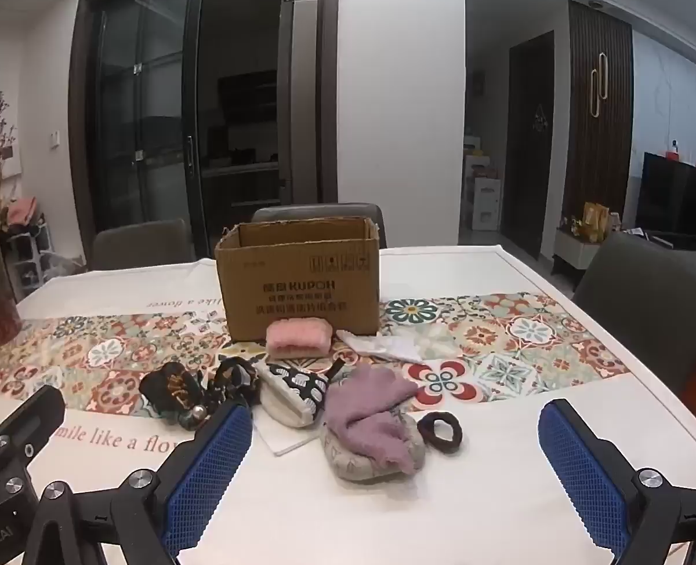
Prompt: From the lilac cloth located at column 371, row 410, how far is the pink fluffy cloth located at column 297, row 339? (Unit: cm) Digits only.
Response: 17

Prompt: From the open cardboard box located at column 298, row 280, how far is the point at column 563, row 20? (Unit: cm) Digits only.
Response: 302

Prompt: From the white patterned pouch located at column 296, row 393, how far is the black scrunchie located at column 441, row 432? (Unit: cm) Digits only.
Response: 16

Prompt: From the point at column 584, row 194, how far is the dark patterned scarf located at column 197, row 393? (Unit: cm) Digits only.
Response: 293

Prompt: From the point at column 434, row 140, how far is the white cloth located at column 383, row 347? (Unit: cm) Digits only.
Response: 134

